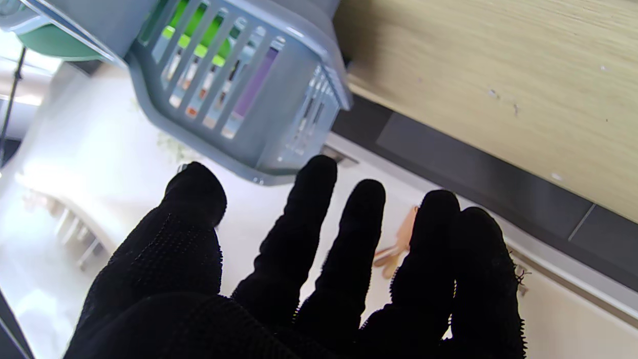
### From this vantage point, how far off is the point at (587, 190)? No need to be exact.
0.41 metres

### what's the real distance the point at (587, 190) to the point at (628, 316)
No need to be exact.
0.21 metres

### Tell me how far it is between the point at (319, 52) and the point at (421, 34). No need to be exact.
0.10 metres

